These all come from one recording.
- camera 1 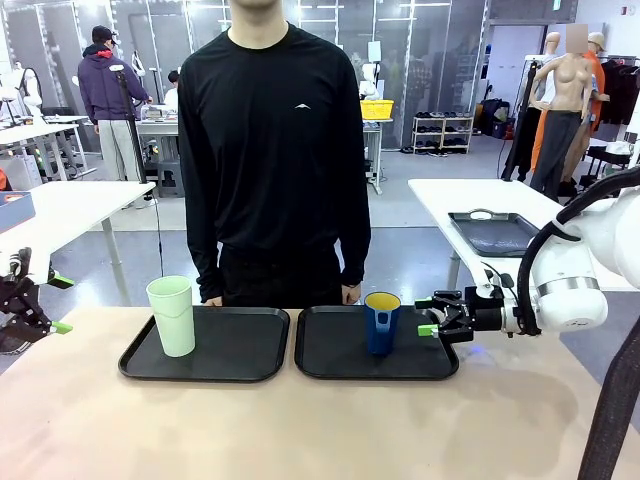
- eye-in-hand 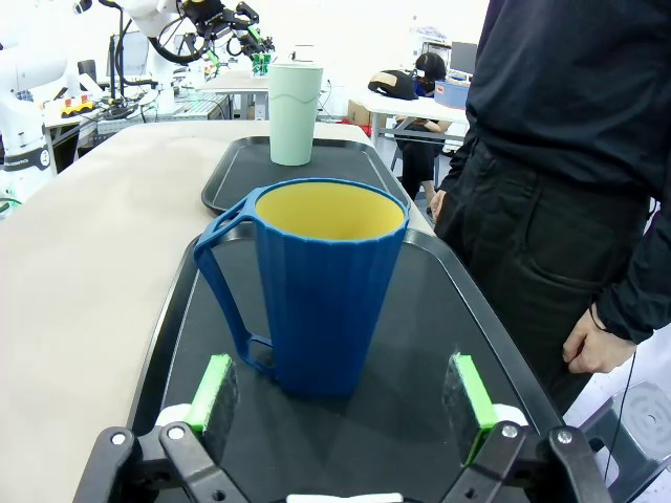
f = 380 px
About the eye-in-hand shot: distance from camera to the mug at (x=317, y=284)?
17 centimeters

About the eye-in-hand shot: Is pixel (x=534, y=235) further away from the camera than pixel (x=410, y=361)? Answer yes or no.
yes

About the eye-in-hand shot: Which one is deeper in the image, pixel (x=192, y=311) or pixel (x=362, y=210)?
pixel (x=192, y=311)

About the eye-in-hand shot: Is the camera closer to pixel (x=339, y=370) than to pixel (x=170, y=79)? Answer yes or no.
yes

